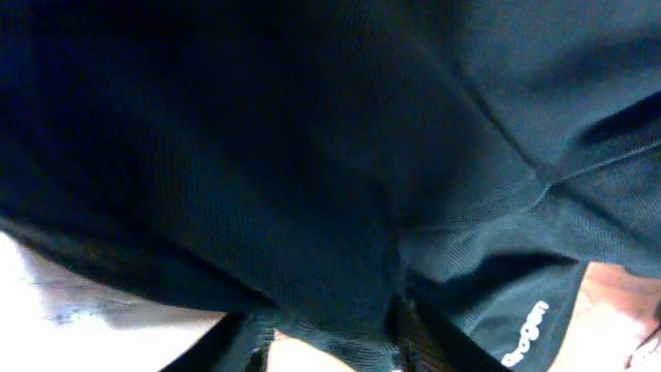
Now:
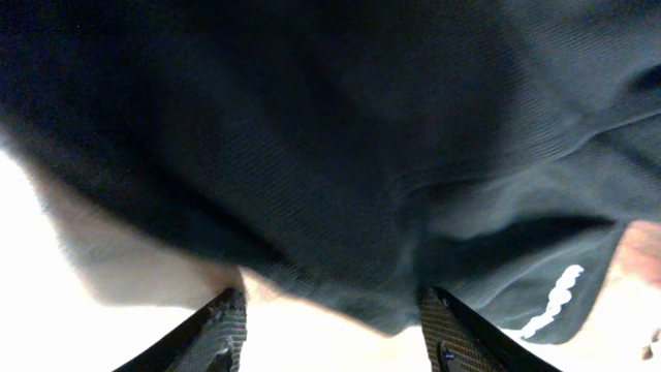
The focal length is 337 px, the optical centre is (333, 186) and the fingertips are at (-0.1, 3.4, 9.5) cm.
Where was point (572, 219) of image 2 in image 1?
[537, 257]
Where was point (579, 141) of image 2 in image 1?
[540, 192]
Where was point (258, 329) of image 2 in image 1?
out of view
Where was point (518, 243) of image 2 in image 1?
[489, 282]
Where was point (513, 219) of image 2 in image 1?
[483, 260]
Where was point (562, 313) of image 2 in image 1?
[532, 350]
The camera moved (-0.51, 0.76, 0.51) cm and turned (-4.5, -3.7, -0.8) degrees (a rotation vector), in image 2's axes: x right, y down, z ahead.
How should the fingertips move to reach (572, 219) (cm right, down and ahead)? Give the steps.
Match in image 1: (537, 257)
Lens distortion: small
Without the rotation = (537, 257) rotated by (4.5, 3.7, 0.8) degrees = (564, 235)
Shift in y = 235 − 219 = 16 px
Pixels from centre = 235 − 186 = 49 px
Depth = (focal length × move down − pixels from centre × move ahead) ÷ shift = (337 × 0.76 − 49 × 0.51) ÷ 16 = (256.12 − 24.99) ÷ 16 = 231.13 ÷ 16 = 14.4 cm
Right of the camera ≈ 10.4 cm
Down from the camera ≈ 1.4 cm
Offset = (right, down, depth) − fingertips = (10.4, 1.4, 14.4) − (-0.1, 3.4, 9.5) = (10.5, -2.0, 4.9) cm
Between the fingers? no
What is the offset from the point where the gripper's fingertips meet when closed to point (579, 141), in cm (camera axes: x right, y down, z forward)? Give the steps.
Match in image 1: (540, 192)
Lens distortion: small, but the parallax is too slight for a reliable depth
Estimated depth ≈ 11.7 cm
Right of the camera ≈ 8.7 cm
Down from the camera ≈ -1.6 cm
Offset = (right, down, depth) − fingertips = (8.7, -1.6, 11.7) − (-0.1, 3.4, 9.5) = (8.8, -5.0, 2.2) cm
Between the fingers? no
